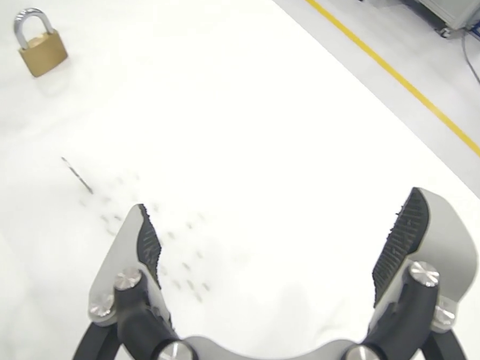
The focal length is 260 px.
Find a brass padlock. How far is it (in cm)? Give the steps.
Location: (41, 46)
Edges: (21, 11), (53, 68)
Span in the image = sqrt((53 - 21)^2 + (68 - 11)^2) = 65 px
Real span ≈ 5.9 cm
Distance = focal length * real span / span in the image = 260 * 5.9 / 65 = 23.6 cm
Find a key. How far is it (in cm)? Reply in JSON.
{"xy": [78, 174], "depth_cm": 22.4}
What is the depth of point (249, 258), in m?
0.229
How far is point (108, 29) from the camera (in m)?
0.313
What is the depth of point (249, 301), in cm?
21.2
